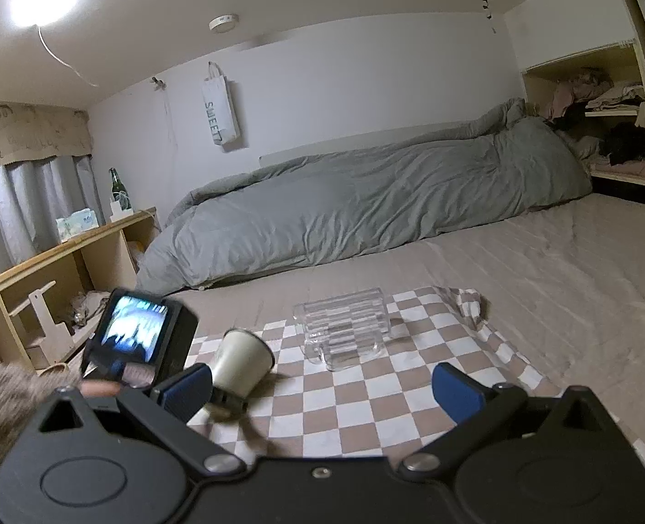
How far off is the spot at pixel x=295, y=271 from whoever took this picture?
About 1166 millimetres from the camera.
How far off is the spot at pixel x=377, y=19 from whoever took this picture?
About 1296 millimetres from the camera.
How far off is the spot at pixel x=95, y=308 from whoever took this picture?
About 1019 millimetres from the camera.
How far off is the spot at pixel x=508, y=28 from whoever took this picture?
About 1283 millimetres from the camera.
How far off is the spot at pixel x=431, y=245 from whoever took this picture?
About 1067 millimetres from the camera.
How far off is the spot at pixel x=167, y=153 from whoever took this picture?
About 1455 millimetres from the camera.
